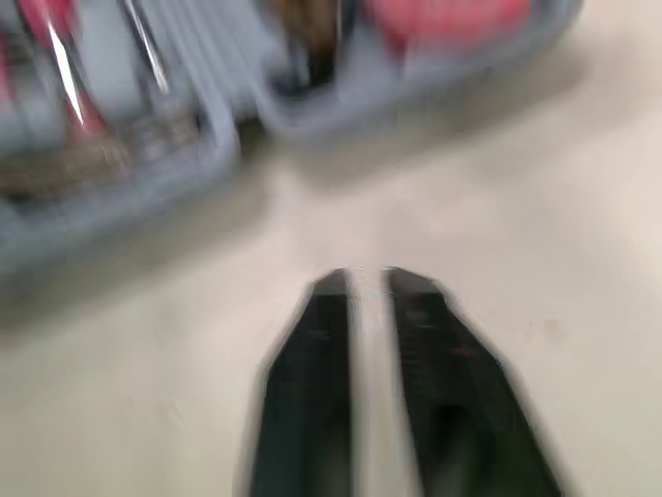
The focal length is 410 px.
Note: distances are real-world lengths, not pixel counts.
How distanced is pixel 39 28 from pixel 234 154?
9.8 centimetres

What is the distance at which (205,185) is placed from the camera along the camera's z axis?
13.3 cm

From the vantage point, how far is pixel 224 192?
135 mm

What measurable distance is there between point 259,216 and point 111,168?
0.163ft

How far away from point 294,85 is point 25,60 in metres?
0.104

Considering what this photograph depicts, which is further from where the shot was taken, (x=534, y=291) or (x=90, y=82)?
(x=90, y=82)

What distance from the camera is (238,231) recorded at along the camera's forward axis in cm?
13.1

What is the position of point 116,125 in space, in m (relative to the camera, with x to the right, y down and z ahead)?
(-0.074, -0.041, 0.138)

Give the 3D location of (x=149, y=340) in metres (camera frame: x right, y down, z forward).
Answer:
(-0.056, 0.029, 0.122)

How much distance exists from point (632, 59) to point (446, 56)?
0.222ft

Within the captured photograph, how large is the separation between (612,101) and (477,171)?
0.055m

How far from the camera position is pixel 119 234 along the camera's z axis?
13.2 cm

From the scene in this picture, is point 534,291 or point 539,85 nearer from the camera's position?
point 534,291

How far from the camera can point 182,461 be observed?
4.32 inches

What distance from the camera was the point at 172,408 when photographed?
115mm

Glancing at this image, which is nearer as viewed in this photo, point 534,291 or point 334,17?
point 534,291

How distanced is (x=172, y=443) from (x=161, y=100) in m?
0.110

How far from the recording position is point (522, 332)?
0.376ft

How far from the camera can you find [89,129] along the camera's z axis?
0.138 meters

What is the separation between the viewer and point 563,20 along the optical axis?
134mm

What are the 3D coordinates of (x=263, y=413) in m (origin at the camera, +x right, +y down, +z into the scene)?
(-0.011, 0.027, 0.065)
